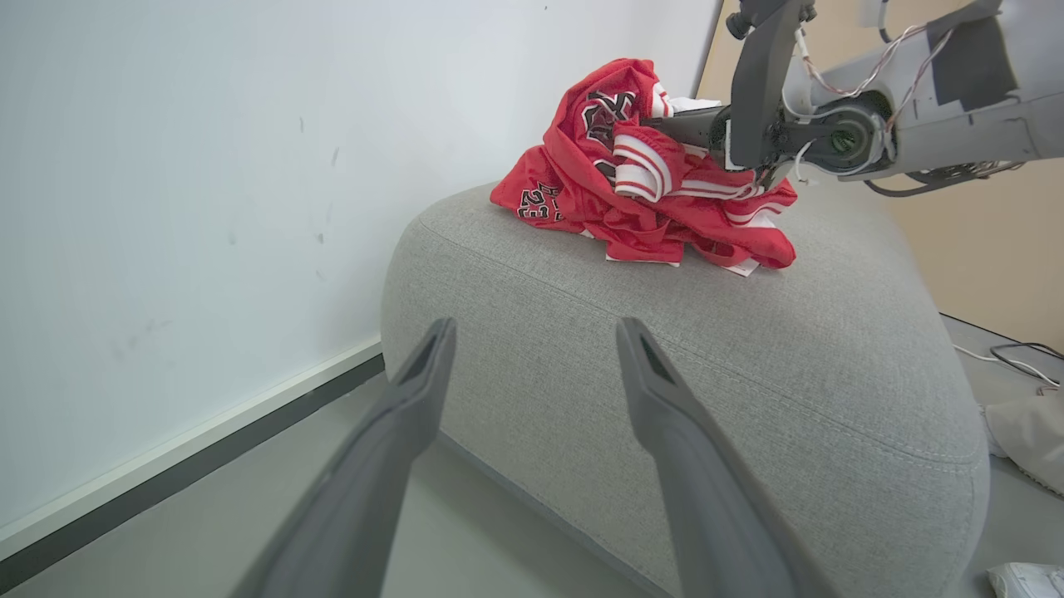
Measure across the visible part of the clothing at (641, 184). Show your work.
Real span ≈ 19.6 cm
Edges: (554, 118), (744, 261)
Span in the image = √((744 - 554)² + (261 - 118)²) = 238 px
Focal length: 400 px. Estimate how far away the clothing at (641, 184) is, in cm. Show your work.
Depth = focal length × real span / span in the image = 400 × 19.6 / 238 = 32.9 cm
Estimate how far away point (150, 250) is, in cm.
34.0
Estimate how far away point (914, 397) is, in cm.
26.4
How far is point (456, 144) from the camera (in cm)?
58.9
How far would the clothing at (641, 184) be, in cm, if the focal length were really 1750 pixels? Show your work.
Depth = focal length × real span / span in the image = 1750 × 19.6 / 238 = 144.1 cm
